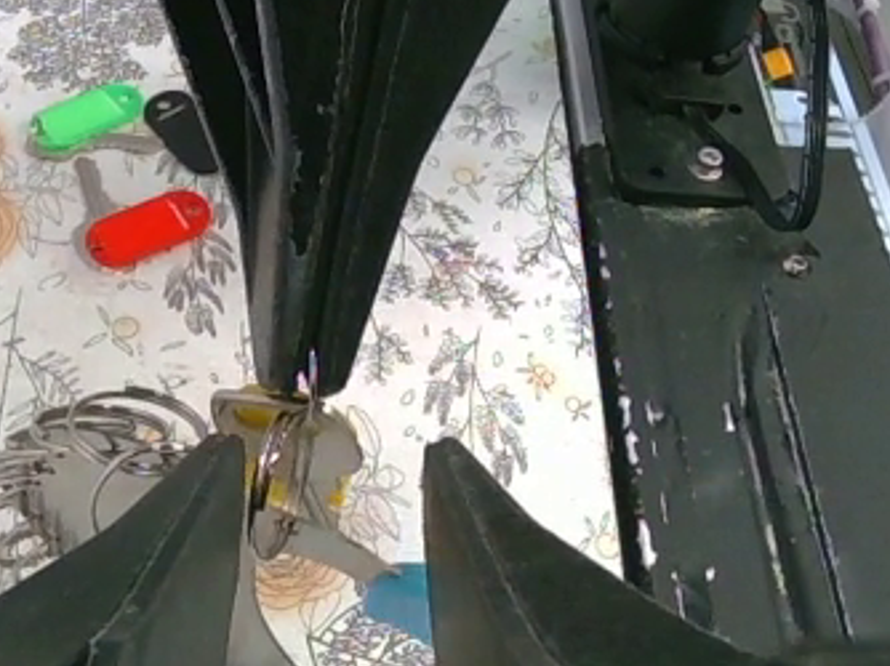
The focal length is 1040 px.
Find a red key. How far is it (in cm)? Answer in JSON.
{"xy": [147, 230], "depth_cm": 37.8}
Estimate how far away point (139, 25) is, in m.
0.448
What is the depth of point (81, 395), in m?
0.344
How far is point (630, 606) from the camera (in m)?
0.087
